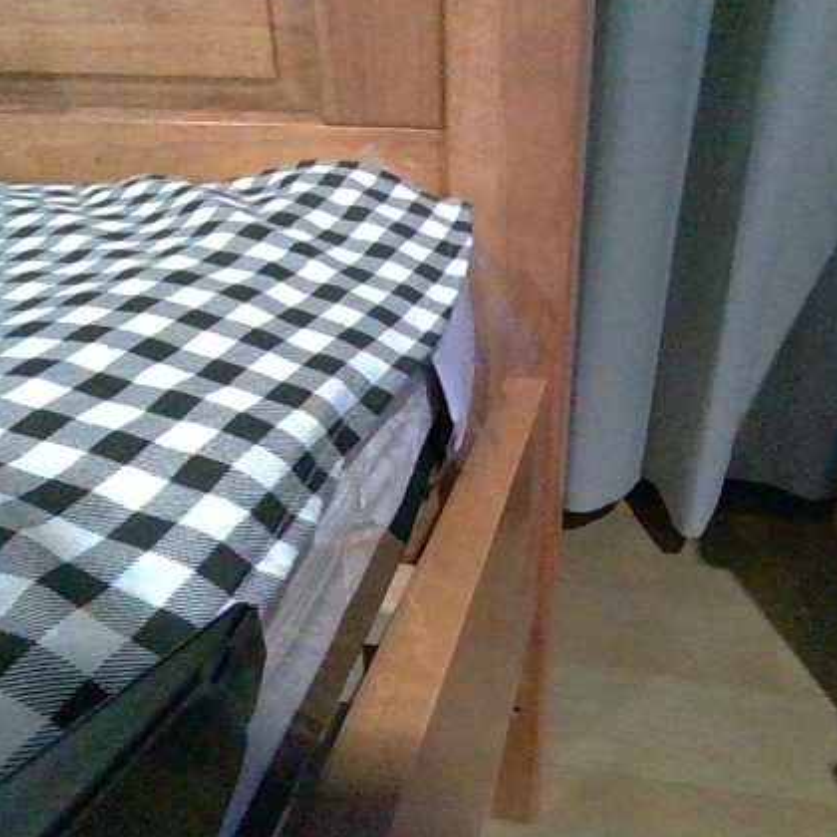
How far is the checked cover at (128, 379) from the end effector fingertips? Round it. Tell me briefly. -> roughly 0.17 m
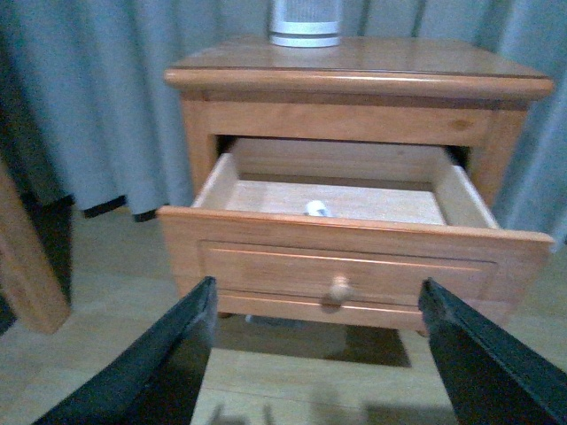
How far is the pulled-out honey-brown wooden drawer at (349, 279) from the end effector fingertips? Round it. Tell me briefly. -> roughly 0.29 m
